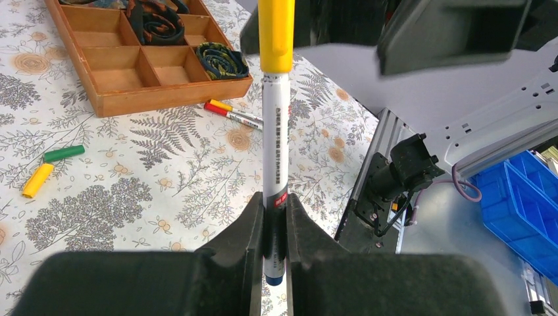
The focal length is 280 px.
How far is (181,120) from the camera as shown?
467 millimetres

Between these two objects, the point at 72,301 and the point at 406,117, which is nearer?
the point at 72,301

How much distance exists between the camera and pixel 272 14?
0.084m

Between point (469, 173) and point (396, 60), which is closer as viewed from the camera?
point (396, 60)

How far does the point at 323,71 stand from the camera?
2.734 feet

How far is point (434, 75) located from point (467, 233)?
0.401 m

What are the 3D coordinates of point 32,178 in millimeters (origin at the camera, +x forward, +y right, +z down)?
(319, -283, 21)

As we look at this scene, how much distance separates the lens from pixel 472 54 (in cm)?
12.6

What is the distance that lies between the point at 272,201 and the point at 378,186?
19.91 inches

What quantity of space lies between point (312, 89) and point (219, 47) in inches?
10.28

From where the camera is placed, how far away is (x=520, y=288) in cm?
67.2

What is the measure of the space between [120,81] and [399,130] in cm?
68.0

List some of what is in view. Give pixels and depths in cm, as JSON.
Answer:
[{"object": "white-barrelled pen", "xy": [275, 145], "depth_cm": 10.4}, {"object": "loose green cap", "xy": [64, 153], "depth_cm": 34.8}, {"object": "loose yellow cap", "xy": [37, 180], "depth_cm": 32.0}, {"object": "wooden compartment tray", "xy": [118, 99], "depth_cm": 38.9}]

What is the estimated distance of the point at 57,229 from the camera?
312 millimetres

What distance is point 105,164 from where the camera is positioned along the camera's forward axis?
0.373 meters

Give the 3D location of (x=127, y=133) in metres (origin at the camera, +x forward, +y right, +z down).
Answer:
(0.411, -0.222, -0.038)

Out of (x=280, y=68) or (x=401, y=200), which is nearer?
(x=280, y=68)

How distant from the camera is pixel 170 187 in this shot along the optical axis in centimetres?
39.9
